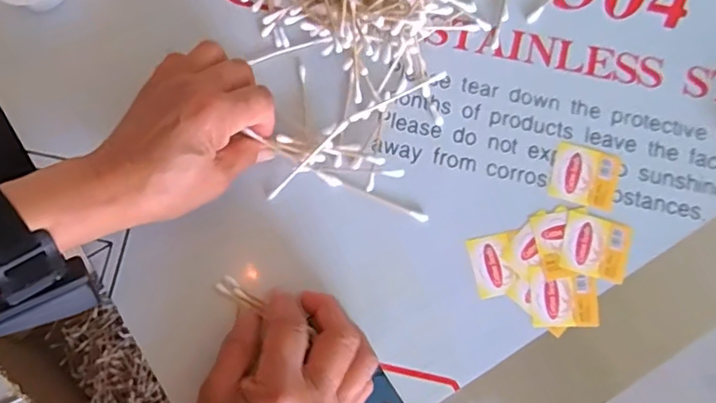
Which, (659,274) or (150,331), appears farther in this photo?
(659,274)

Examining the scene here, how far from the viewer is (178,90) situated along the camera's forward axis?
0.33m

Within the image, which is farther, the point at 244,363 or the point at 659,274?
the point at 659,274

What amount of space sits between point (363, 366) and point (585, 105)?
0.781 feet

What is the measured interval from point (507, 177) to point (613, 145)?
0.08m

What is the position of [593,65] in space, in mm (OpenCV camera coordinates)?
(163, -95, 426)

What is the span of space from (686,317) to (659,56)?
180 mm

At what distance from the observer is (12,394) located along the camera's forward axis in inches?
29.80

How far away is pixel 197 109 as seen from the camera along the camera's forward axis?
31.9cm

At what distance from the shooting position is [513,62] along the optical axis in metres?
0.42

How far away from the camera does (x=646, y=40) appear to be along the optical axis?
1.420ft

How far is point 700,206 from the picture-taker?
41.1cm

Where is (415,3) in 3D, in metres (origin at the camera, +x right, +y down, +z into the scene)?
(0.037, -0.130, 0.392)

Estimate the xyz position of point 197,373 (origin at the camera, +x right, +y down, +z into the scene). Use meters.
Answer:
(-0.101, 0.108, 0.352)

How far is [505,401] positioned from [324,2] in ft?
0.94

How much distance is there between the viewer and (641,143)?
417mm

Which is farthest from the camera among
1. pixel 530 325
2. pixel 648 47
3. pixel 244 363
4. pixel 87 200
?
pixel 648 47

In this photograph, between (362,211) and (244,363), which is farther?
(362,211)

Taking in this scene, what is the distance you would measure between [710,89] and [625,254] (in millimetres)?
135

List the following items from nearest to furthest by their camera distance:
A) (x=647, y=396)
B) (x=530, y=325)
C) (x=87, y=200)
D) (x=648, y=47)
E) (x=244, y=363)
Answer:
(x=87, y=200)
(x=244, y=363)
(x=530, y=325)
(x=648, y=47)
(x=647, y=396)

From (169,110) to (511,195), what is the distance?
0.23 meters

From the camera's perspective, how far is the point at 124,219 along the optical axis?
1.044 ft

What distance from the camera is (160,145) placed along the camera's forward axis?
0.32 meters
